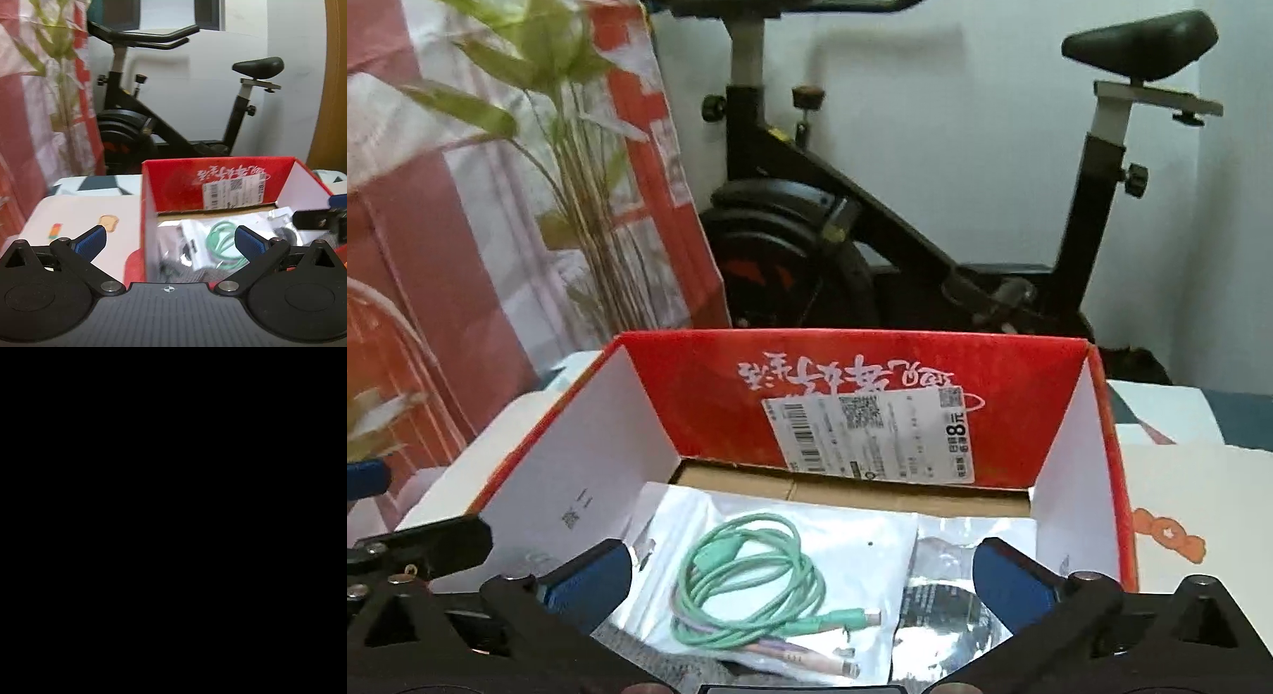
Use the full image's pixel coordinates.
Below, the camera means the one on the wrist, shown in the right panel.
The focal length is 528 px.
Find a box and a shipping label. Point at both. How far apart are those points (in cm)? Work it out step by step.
Box: pixel (849, 385), depth ≈ 31.5 cm
Shipping label: pixel (870, 437), depth ≈ 33.3 cm
Difference in the image plane ≈ 3.6 cm
Depth difference = 33.3 − 31.5 = 1.8 cm
Distance = √(difference in the image plane² + depth difference²) = √(3.6² + 1.8²) = 4.0 cm
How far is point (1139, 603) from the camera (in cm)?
8.2
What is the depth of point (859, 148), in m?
1.01
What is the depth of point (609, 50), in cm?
56.9
